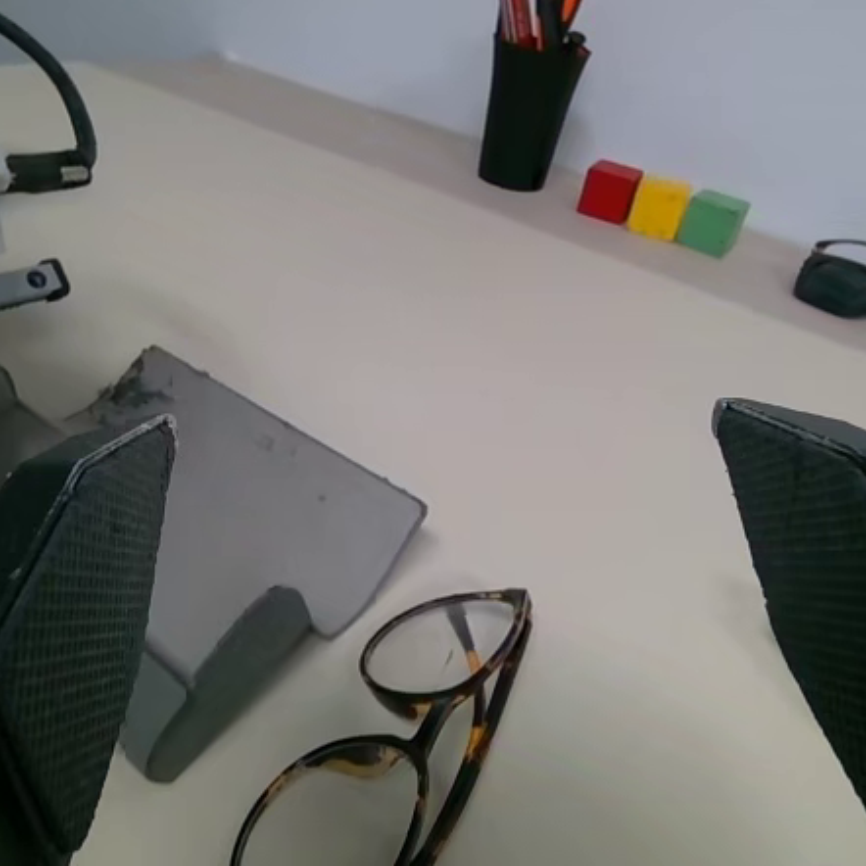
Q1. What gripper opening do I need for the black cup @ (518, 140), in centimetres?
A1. 6.6 cm

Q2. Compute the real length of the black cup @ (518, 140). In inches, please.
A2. 4.5 in

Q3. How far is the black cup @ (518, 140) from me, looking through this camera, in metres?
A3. 0.669 m

